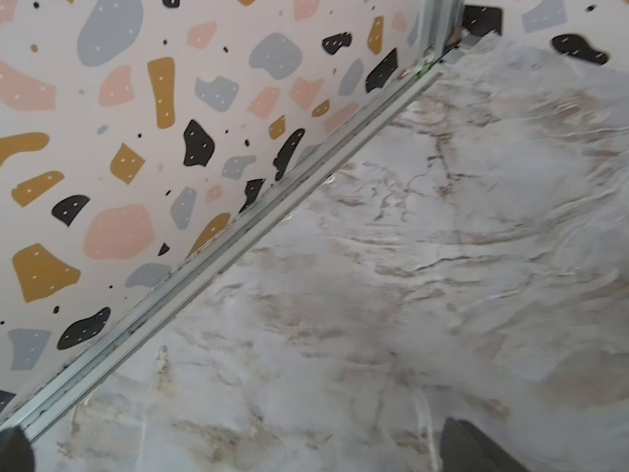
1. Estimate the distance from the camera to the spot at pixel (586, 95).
0.404m
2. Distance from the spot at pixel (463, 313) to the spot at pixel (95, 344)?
0.287m
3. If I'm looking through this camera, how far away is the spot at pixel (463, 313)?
0.295m
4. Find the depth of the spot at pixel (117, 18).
0.230m
